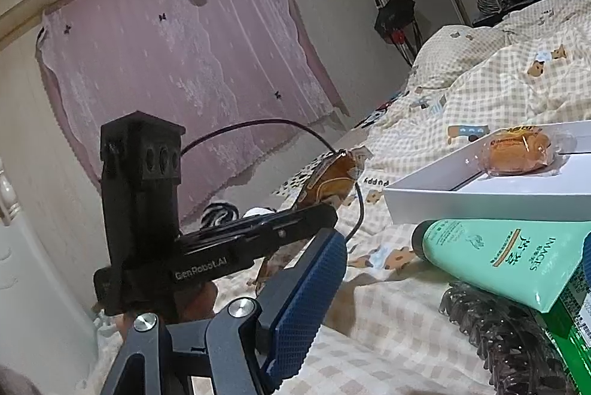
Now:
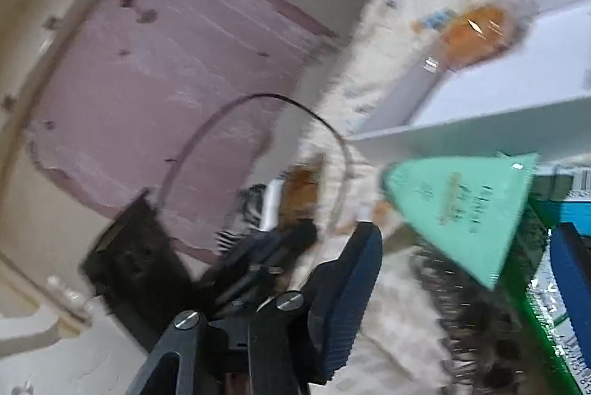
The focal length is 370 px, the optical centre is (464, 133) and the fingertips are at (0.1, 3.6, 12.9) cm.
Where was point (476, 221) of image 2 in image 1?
[538, 262]
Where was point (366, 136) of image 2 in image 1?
[407, 190]
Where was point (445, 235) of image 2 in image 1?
[496, 274]
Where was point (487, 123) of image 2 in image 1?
[538, 201]
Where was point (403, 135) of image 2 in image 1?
[448, 196]
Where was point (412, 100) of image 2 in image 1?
[451, 182]
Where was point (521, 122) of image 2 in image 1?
[578, 205]
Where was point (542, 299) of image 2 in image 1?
[585, 329]
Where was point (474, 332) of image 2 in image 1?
[521, 354]
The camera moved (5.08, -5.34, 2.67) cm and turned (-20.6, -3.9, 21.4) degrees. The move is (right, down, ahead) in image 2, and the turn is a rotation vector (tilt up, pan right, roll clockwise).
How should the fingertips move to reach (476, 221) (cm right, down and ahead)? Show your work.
Same point in image 1: (538, 262)
Lens distortion: small
Without the rotation = (538, 262) rotated by (20.6, 3.9, -21.4) degrees = (577, 89)
Parallax in y = 89 - 221 = -132 px
Pixels from centre = 89 - 133 = -44 px
Depth = (focal length * move down - pixels from centre * move ahead) / parallax = (370 * (-5.34) - (-44) * 2.67) / (-132) = (-1975.8 - (-117.48)) / (-132) = -1858.32 / (-132) = 14.1 cm
Right of the camera = (x - centre x) * depth / focal length = (476 - 464) * 14.1 / 370 = 0.5 cm
Down from the camera = (y - centre y) * depth / focal length = (221 - 133) * 14.1 / 370 = 3.4 cm
Offset = (right, down, depth) - fingertips = (0.5, 3.4, 14.1) - (0.1, 3.6, 12.9) = (0.4, -0.2, 1.2) cm
Between the fingers? maybe
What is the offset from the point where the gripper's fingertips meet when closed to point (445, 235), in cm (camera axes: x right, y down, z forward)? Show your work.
Same point in image 1: (496, 274)
Lens distortion: small
Without the rotation = (496, 274) rotated by (20.6, 3.9, -21.4) degrees = (542, 114)
Parallax in y = 114 - 235 = -121 px
Pixels from centre = 114 - 133 = -19 px
Depth = (focal length * move down - pixels from centre * move ahead) / parallax = (370 * (-5.34) - (-19) * 2.67) / (-121) = (-1975.8 - (-50.73)) / (-121) = -1925.07 / (-121) = 15.9 cm
Right of the camera = (x - centre x) * depth / focal length = (445 - 464) * 15.9 / 370 = -0.8 cm
Down from the camera = (y - centre y) * depth / focal length = (235 - 133) * 15.9 / 370 = 4.4 cm
Offset = (right, down, depth) - fingertips = (-0.8, 4.4, 15.9) - (0.1, 3.6, 12.9) = (-0.9, 0.8, 3.0) cm
Between the fingers? no
